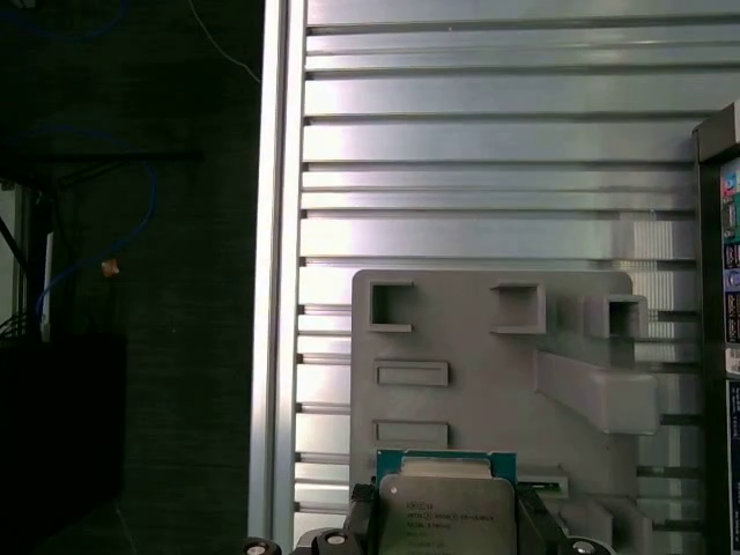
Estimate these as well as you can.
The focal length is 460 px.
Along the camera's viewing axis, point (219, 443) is four feet out.
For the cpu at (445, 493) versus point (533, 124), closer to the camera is the cpu at (445, 493).
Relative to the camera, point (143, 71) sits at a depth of five feet.
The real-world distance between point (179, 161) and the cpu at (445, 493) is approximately five feet.
